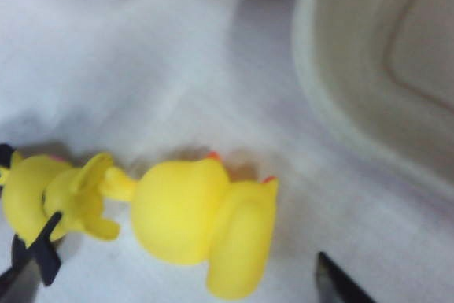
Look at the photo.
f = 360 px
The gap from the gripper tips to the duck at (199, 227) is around 2 cm.
